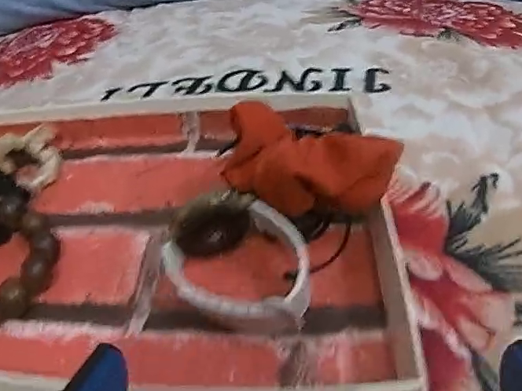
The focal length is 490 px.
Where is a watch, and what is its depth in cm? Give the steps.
Pixel: (207, 227)
Edges: (218, 322), (264, 203)
Span in pixels = √((264 - 218)² + (322 - 203)²) = 128 px
Real span ≈ 6.0 cm
Distance = focal length · real span / span in pixels = 490 · 6.0 / 128 = 23.0 cm
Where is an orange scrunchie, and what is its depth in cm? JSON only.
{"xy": [342, 174], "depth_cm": 22.6}
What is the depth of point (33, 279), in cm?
21.7
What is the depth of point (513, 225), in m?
0.27
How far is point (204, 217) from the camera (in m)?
0.23
